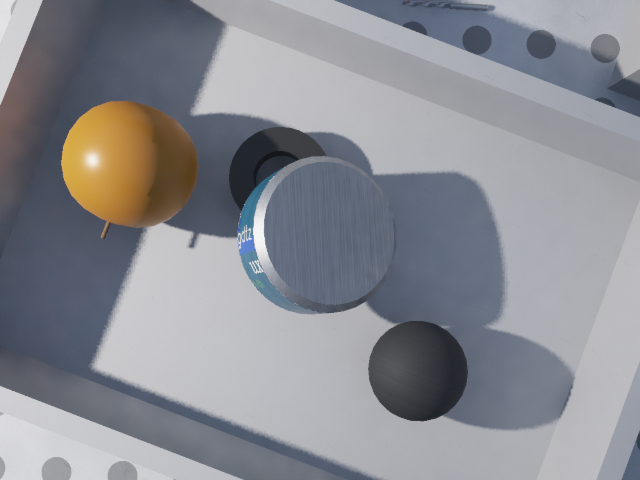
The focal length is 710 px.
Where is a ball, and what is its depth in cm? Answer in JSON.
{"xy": [418, 371], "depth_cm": 38.1}
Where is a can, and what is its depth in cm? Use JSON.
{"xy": [317, 236], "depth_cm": 37.4}
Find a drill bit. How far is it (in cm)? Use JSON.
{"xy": [449, 5], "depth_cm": 44.4}
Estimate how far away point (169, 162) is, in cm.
37.7
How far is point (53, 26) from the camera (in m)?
0.39
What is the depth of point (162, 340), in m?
0.44
